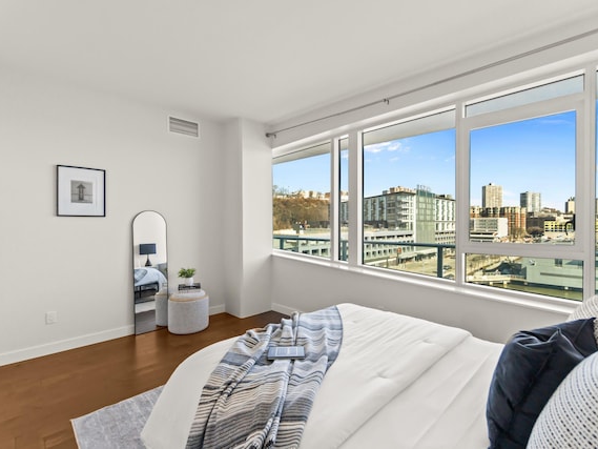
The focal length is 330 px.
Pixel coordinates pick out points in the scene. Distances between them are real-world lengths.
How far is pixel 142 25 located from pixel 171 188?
2019 mm

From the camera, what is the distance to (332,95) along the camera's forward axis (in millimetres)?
3401

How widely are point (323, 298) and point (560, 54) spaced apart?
3023 millimetres

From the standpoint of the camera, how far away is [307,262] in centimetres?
405

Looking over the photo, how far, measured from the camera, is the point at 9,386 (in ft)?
8.36

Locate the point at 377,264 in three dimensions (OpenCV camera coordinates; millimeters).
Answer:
(884, 447, 3627)

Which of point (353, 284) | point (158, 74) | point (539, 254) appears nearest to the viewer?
point (539, 254)

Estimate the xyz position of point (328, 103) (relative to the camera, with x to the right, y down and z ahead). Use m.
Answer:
(0.33, -1.34, 3.62)

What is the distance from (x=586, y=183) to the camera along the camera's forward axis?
86.0 inches

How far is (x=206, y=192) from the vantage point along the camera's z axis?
4.31 meters

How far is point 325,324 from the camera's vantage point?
2.09 meters

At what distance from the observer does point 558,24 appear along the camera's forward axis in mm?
2123

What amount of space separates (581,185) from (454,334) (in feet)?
4.71

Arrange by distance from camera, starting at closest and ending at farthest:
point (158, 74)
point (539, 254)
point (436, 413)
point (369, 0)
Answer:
point (436, 413) → point (369, 0) → point (539, 254) → point (158, 74)

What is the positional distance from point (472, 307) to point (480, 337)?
0.23 meters

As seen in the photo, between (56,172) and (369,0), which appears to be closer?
(369,0)

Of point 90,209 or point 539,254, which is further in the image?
point 90,209

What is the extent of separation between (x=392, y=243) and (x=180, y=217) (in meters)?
2.56

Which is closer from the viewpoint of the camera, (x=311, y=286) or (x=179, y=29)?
(x=179, y=29)

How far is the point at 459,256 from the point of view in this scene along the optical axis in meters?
2.84

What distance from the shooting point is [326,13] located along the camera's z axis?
209 centimetres

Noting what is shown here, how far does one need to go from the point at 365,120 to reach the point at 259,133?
62.2 inches

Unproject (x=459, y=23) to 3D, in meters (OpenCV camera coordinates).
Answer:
(1.08, -1.35, 2.17)
